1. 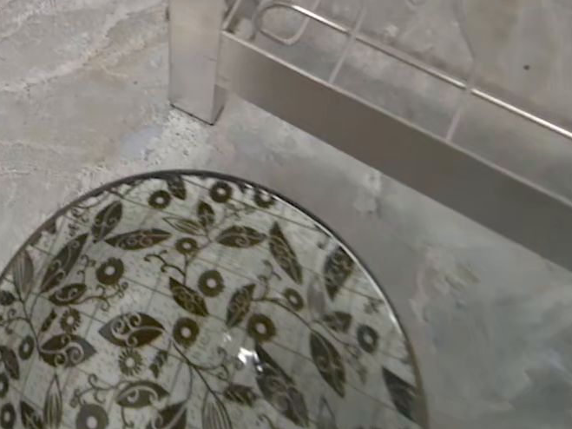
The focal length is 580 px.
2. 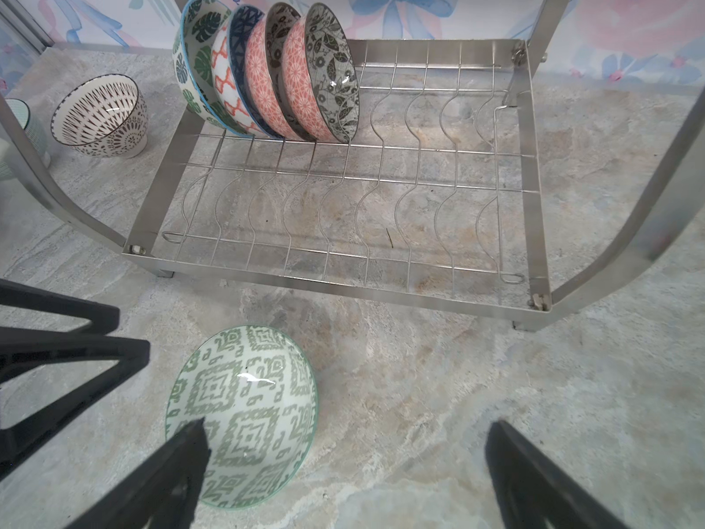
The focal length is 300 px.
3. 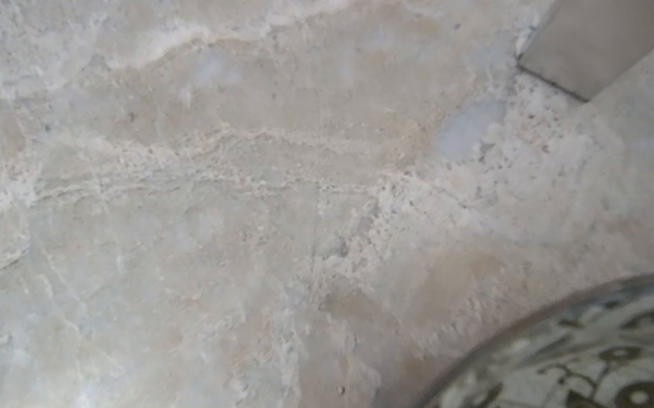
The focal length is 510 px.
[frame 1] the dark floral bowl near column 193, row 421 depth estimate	0.21 m
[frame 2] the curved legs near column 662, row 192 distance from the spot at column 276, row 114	0.28 m
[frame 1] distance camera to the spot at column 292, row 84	0.18 m
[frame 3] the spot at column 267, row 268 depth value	0.13 m
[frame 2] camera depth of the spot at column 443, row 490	0.24 m
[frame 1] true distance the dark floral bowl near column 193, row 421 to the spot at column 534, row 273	0.13 m
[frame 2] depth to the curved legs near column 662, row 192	0.14 m
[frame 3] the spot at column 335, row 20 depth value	0.13 m
